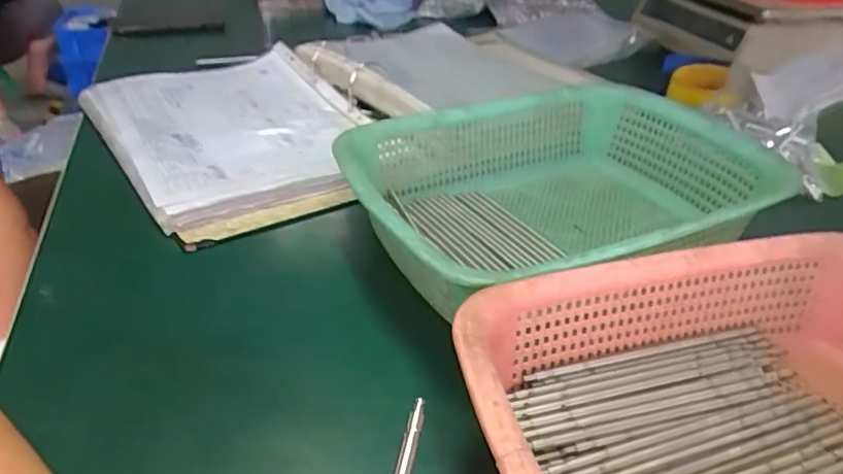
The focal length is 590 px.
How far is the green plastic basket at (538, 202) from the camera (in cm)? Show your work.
Edge pixels: (396, 267), (785, 158)
True span: about 31.5 cm
Span in pixels = sqrt((785 - 396)^2 + (267 - 158)^2) = 404 px
Distance from the camera = focal length * true span / span in pixels = 590 * 31.5 / 404 = 46.0 cm
